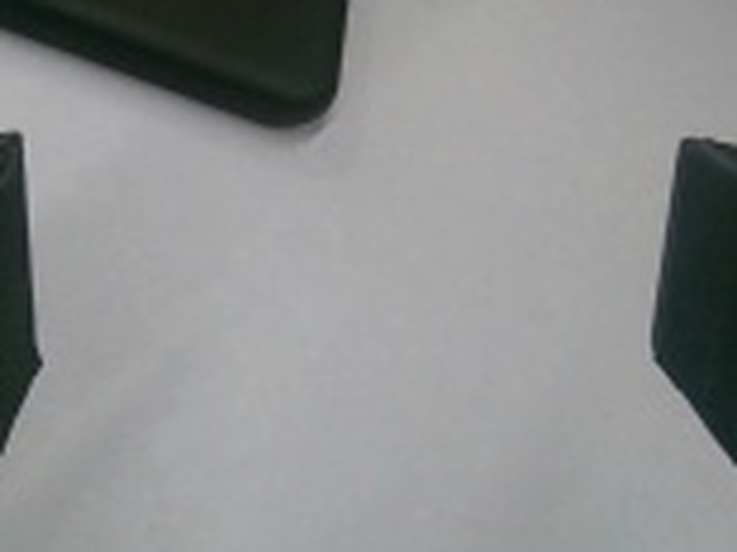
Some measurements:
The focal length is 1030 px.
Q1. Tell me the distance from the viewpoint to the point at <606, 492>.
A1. Approx. 20.2 centimeters

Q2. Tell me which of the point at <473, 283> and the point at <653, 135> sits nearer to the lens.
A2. The point at <473, 283>

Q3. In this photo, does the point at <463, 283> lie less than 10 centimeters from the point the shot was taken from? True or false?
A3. False

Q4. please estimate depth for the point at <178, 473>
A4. Approx. 16.4 centimeters

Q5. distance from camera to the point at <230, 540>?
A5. Approx. 16.3 centimeters

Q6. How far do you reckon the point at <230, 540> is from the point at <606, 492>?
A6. Approx. 7.6 centimeters

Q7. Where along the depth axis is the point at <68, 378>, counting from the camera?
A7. Approx. 16.2 centimeters

